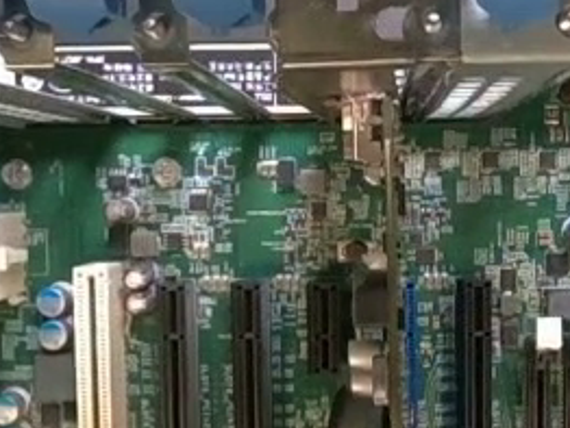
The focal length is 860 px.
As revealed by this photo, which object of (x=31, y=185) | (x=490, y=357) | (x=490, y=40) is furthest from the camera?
(x=31, y=185)

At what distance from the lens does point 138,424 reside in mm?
243

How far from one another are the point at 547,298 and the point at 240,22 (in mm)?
142

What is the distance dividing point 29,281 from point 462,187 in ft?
0.40

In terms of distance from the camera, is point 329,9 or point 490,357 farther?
point 490,357

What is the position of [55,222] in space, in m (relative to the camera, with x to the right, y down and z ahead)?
(-0.063, 0.003, 0.246)

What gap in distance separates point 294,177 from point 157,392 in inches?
2.79

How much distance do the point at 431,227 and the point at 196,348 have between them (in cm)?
7.4

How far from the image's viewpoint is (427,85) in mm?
157

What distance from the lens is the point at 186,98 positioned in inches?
7.75

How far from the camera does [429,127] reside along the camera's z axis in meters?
0.23

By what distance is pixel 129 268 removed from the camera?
9.39 inches

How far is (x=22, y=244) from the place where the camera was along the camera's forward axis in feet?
0.80

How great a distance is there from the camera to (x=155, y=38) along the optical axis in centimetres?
12.8

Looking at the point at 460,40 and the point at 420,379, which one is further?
the point at 420,379

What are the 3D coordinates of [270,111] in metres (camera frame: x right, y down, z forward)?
(-0.003, -0.026, 0.223)

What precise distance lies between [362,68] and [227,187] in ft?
0.38

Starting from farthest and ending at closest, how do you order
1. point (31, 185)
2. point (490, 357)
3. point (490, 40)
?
1. point (31, 185)
2. point (490, 357)
3. point (490, 40)

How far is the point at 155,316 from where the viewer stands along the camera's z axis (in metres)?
0.24

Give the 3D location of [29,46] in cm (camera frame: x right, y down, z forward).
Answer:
(-3.8, -2.5, 13.2)

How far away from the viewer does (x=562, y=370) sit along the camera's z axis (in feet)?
0.75

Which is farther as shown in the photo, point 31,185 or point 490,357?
point 31,185

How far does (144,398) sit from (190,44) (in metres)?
0.14
